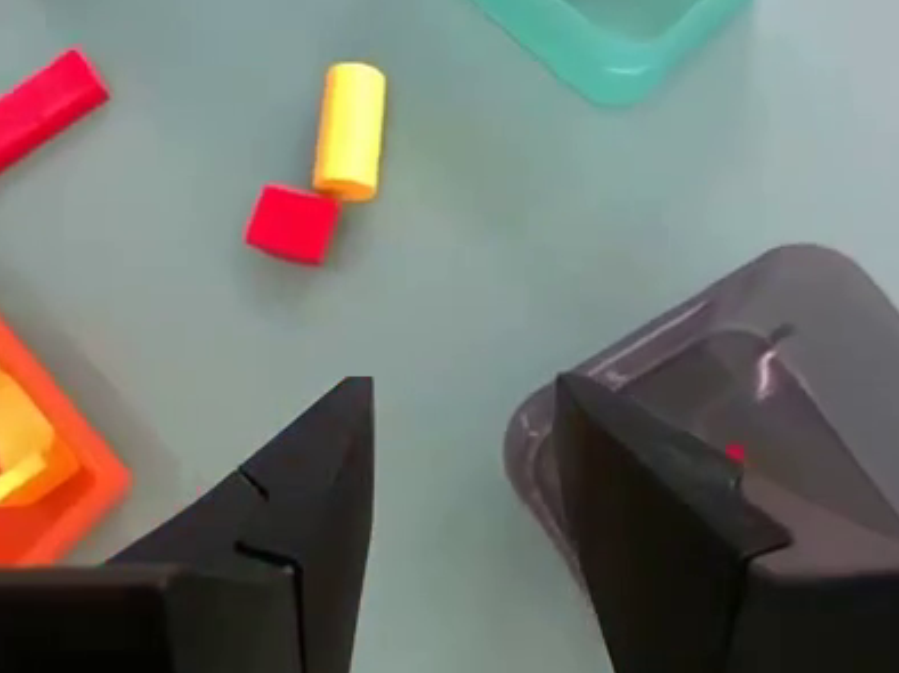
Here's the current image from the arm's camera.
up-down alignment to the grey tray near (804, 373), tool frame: 3.4 inches down
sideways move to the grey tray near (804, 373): 6.1 inches right
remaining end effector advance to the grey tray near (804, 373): 7.4 inches
